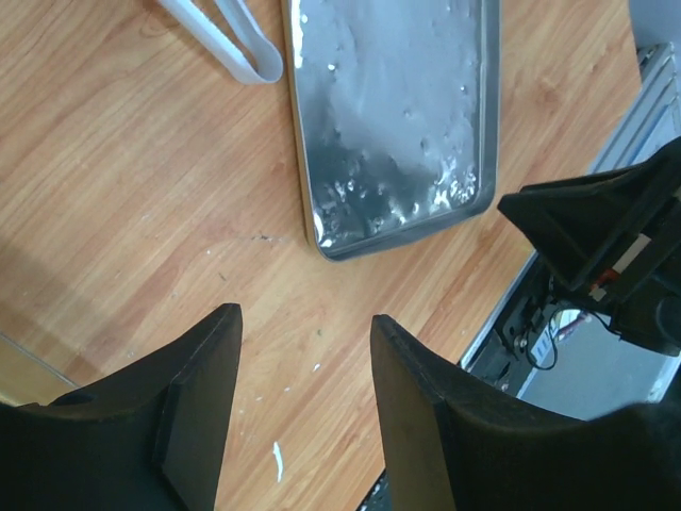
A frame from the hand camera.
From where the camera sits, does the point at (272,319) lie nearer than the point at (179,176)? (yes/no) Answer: No.
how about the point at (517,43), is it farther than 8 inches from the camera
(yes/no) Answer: Yes.
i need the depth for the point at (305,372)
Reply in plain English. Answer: The depth is 12.5 inches.
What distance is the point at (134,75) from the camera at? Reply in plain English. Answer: The camera is 8.3 inches from the point at (134,75).
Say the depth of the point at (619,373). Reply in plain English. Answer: The depth is 27.5 inches.
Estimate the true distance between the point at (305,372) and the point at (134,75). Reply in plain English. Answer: That's roughly 8.3 inches.
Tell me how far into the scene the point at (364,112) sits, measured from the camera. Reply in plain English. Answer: The depth is 11.9 inches.
